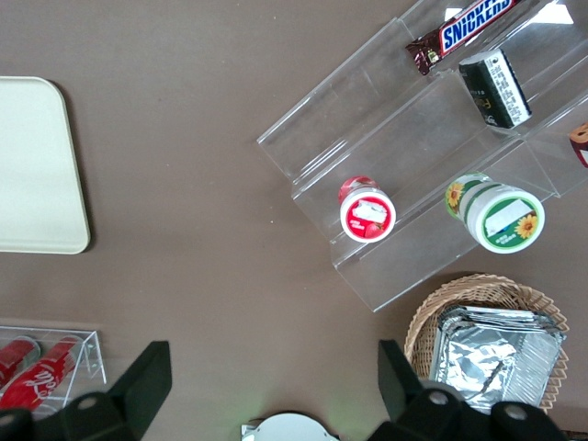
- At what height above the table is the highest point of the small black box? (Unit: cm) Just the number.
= 14.3
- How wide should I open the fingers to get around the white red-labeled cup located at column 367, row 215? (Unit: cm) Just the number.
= 5.3
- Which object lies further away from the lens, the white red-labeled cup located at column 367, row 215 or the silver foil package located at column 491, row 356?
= silver foil package
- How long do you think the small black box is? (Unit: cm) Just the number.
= 7.9
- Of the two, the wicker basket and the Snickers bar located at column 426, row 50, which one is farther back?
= wicker basket
